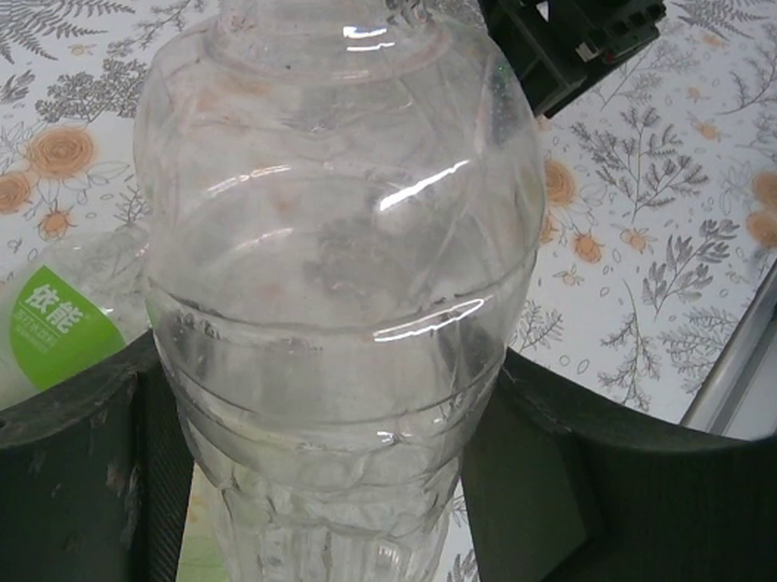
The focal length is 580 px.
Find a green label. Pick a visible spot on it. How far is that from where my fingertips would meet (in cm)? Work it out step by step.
Where the fingertips would meet: at (323, 320), depth ≈ 14.9 cm
Green label: at (61, 335), depth ≈ 25.2 cm
Forward = object depth − fingertip depth = 25.2 − 14.9 = 10.3 cm
Right of the fingertips ≈ -11.4 cm
Down from the fingertips ≈ 2.0 cm
Straight-line distance = √(forward² + right² + down²) = √(10.3² + (-11.4)² + 2.0²) = 15.5 cm
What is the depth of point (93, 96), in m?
0.391
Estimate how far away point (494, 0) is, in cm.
33.7
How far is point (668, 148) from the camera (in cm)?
43.4
